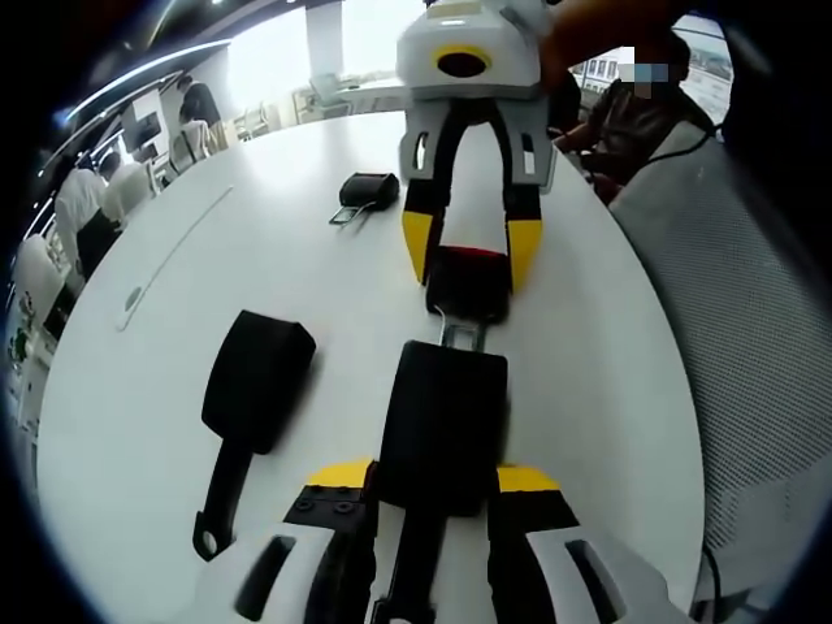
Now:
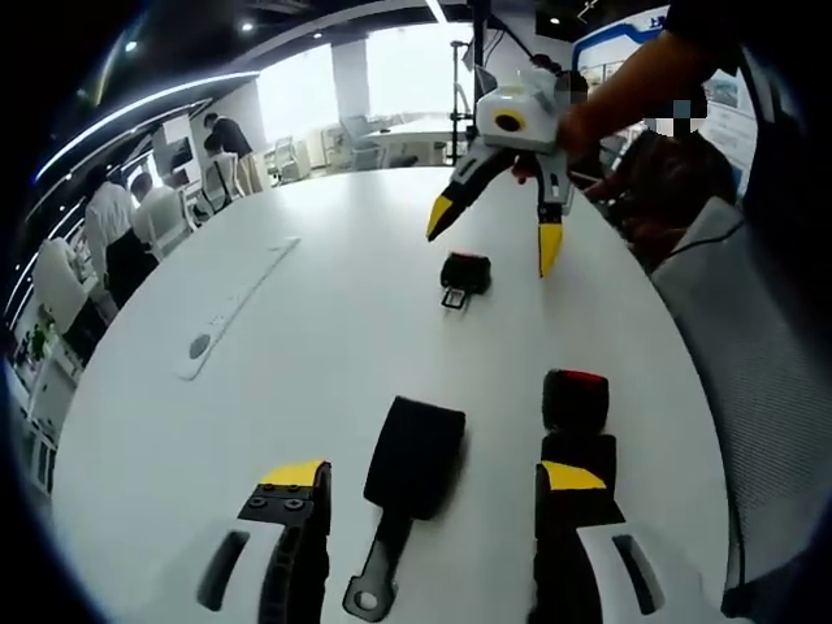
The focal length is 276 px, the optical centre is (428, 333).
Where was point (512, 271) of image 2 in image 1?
hidden
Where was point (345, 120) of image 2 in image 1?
[313, 78]
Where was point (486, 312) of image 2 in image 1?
[389, 224]
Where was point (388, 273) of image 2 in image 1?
[300, 200]
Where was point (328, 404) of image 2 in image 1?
[213, 328]
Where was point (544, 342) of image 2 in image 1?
hidden
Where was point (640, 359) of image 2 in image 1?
[586, 278]
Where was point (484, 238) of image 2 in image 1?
hidden
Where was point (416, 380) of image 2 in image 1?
[294, 295]
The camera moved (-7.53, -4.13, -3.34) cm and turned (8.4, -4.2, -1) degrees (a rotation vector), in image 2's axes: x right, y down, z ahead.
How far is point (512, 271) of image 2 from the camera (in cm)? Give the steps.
In image 1: hidden, so can't triangulate
Depth ≈ 32.4 cm
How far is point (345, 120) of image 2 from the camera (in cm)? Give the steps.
In image 1: (313, 78)
Lens distortion: too large to triangulate
Depth ≈ 168.1 cm
